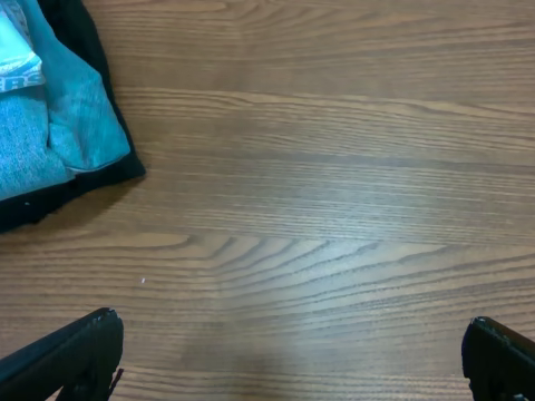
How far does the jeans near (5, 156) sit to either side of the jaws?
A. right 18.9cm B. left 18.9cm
B. left 18.9cm
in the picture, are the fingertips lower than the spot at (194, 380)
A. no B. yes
A. no
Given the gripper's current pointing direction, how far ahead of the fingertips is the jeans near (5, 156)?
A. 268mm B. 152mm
B. 152mm
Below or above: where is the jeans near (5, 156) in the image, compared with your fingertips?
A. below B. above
B. above
